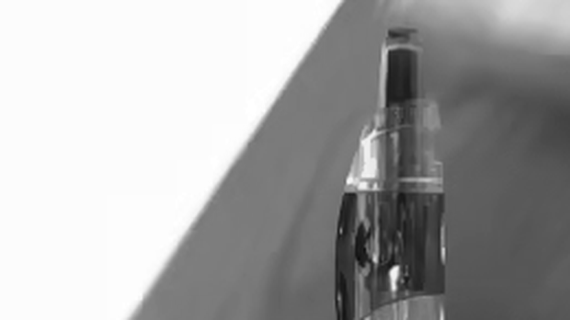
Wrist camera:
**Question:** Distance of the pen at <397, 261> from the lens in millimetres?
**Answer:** 85 millimeters

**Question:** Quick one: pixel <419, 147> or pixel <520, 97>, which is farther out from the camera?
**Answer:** pixel <520, 97>

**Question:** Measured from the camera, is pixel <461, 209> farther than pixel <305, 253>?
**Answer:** no

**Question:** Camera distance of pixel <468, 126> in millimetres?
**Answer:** 333 millimeters

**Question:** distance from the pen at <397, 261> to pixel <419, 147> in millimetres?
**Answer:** 15 millimeters

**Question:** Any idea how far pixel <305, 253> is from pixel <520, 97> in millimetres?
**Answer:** 134 millimeters

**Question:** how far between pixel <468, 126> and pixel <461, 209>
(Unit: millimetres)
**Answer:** 43 millimeters

